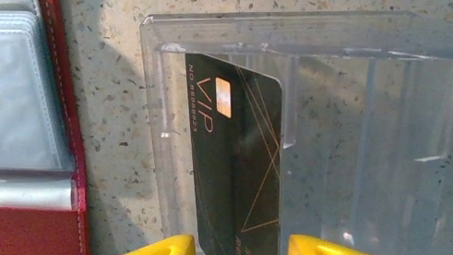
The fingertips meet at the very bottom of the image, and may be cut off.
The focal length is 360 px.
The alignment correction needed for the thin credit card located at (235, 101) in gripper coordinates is 0.1 centimetres to the left and 3.2 centimetres up.
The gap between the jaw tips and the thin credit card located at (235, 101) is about 4.0 centimetres.
